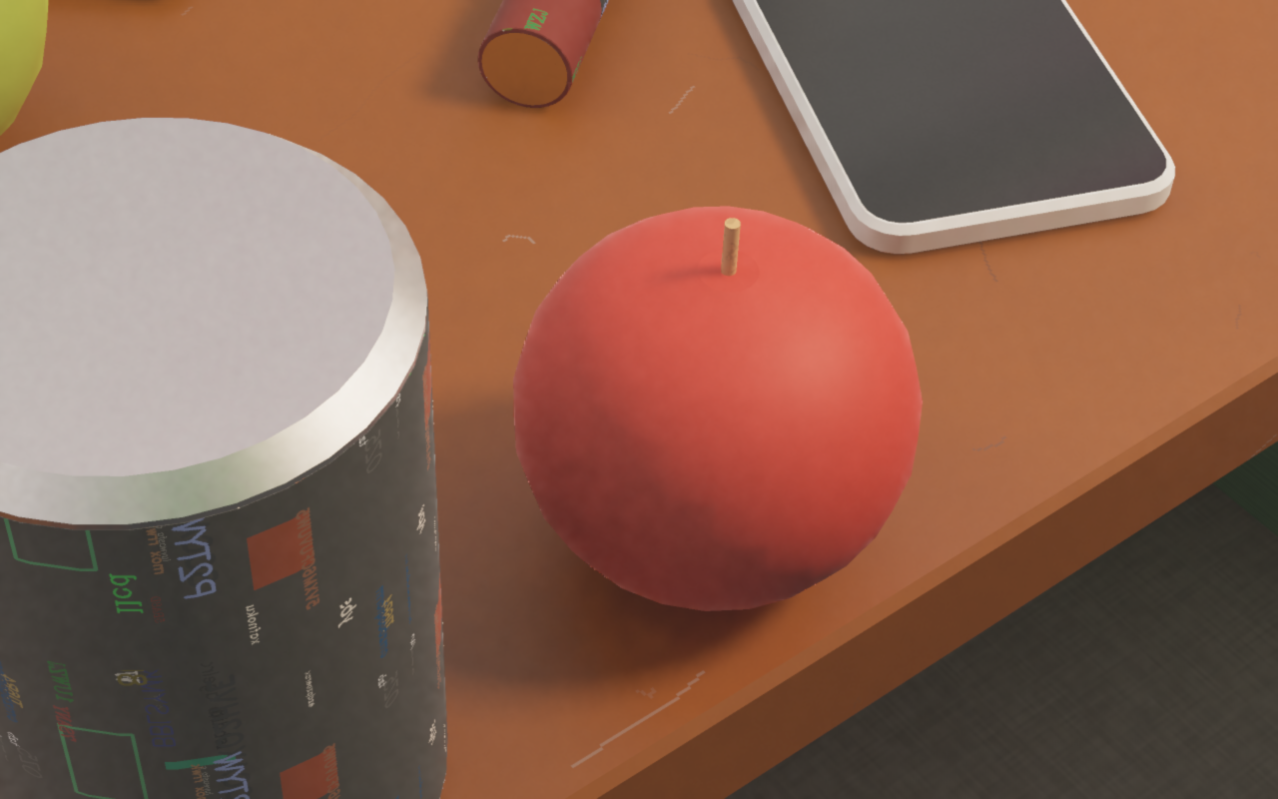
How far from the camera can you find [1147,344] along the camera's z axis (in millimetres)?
443

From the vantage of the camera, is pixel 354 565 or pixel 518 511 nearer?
pixel 354 565

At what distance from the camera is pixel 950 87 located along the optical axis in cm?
48.4

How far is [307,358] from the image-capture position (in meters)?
0.279

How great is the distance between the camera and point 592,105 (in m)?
0.488

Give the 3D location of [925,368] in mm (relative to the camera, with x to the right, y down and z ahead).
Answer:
(55, -6, 437)

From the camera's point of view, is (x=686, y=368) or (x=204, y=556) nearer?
(x=204, y=556)

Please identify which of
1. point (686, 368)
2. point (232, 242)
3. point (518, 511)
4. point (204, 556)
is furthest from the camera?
point (518, 511)

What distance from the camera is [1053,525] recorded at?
41.9cm

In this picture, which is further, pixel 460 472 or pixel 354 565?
pixel 460 472

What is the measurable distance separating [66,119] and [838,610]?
7.96 inches

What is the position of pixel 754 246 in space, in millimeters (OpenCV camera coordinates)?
(19, -25, 365)

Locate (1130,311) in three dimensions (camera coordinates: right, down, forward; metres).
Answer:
(0.098, -0.018, 0.450)

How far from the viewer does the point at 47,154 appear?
304mm

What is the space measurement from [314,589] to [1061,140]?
9.44 inches

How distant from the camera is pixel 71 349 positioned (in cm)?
27.9

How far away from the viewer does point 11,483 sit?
0.265 meters

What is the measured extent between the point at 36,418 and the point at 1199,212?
279mm

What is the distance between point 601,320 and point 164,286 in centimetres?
9.1

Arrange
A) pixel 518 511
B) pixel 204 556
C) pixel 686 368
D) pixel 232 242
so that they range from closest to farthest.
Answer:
pixel 204 556, pixel 232 242, pixel 686 368, pixel 518 511

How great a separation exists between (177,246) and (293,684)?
60 millimetres

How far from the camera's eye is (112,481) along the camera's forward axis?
10.43 inches

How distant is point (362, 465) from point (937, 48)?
0.249m
